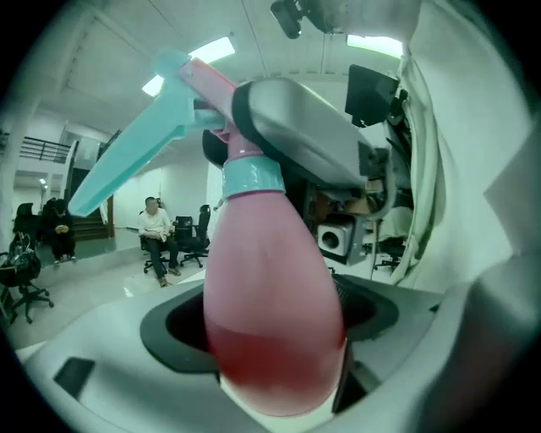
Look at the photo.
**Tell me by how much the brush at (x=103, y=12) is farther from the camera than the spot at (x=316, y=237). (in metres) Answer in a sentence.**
I can't answer that: there isn't a brush in the photo.

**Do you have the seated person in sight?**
yes

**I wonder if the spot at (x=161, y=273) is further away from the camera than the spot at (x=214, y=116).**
yes

